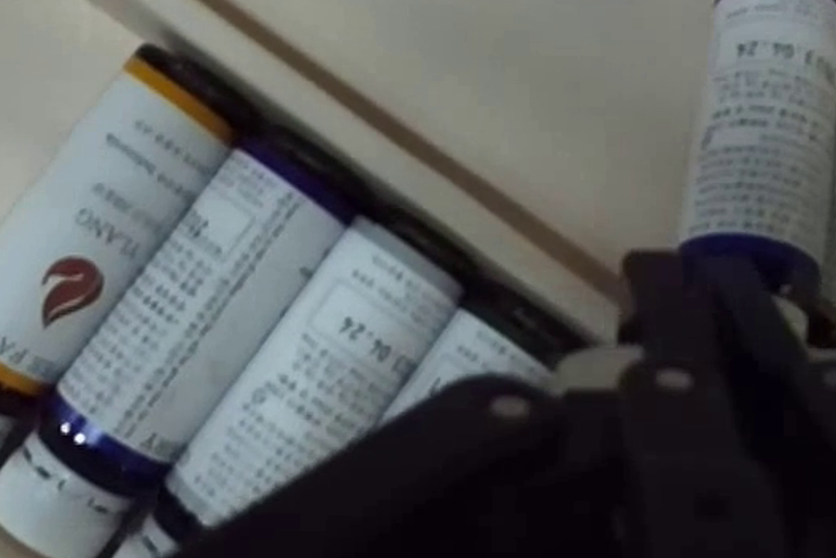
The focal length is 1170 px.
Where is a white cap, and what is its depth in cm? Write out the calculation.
Location: (58, 511)
Edge pixels: (2, 469), (107, 543)
Span in the image = √((107 - 2)² + (543 - 469)²) = 128 px
True span ≈ 2.1 cm
Depth = focal length · true span / span in the image = 1170 · 2.1 / 128 = 19.2 cm
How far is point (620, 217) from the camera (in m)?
0.222
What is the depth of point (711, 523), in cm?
9.5
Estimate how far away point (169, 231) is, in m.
0.202
